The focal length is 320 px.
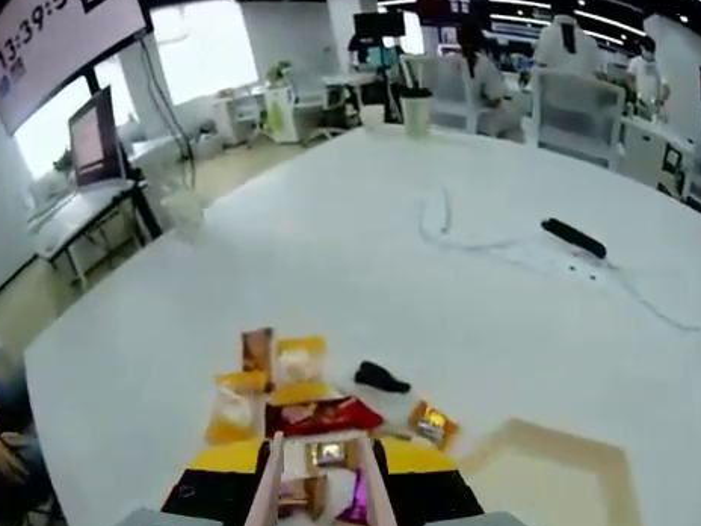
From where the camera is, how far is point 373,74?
342.4cm

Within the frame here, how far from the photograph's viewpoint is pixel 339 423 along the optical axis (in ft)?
0.76

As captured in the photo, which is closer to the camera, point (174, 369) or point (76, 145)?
point (174, 369)

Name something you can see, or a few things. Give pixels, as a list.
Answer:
- cream container (574, 501)

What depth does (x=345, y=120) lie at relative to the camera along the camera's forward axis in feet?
12.36

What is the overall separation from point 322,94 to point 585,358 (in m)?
3.61

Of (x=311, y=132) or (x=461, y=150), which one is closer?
(x=461, y=150)

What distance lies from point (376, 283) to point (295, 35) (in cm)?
608.0

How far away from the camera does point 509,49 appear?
4285 millimetres

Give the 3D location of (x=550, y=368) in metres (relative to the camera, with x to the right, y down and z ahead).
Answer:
(0.197, 0.096, 0.255)

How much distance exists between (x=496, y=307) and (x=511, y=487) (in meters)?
0.20

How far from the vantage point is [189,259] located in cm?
48.1

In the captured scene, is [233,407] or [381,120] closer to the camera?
[233,407]

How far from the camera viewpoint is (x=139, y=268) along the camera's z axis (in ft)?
1.59

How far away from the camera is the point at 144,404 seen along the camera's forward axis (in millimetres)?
262

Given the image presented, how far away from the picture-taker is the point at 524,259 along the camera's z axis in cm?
38.8

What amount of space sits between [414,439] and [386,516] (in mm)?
187

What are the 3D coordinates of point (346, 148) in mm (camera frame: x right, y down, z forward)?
(-6, -311, 833)
